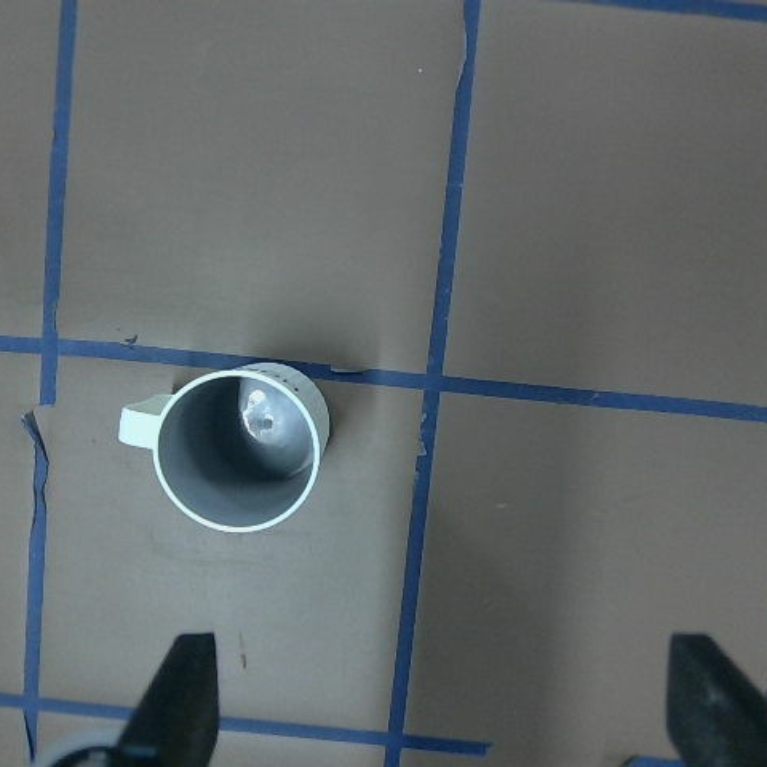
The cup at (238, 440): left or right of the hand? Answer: Left
